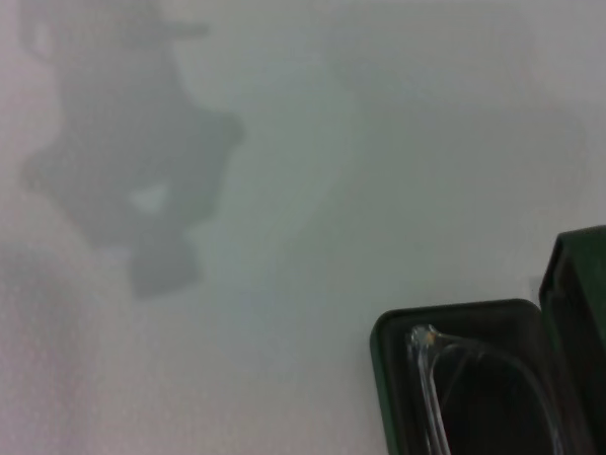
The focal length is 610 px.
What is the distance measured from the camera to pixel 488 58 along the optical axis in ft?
1.01

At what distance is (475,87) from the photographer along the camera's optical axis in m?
0.30

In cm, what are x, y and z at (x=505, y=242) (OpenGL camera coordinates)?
(8.8, -0.7, -26.5)

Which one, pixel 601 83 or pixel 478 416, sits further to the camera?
pixel 601 83

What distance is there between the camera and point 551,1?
0.33 meters

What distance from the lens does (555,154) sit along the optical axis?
0.29 metres

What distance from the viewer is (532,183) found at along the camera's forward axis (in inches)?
11.01

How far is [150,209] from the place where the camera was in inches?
10.21

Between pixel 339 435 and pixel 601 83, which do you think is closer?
pixel 339 435

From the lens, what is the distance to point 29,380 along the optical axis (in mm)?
227

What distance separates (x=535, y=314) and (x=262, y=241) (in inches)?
4.44

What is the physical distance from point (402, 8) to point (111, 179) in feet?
0.56

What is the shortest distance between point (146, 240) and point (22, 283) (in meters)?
0.05

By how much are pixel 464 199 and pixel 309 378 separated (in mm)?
106

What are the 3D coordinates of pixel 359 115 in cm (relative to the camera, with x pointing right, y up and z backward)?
(2.6, 5.3, -28.8)

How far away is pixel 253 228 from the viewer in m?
0.26
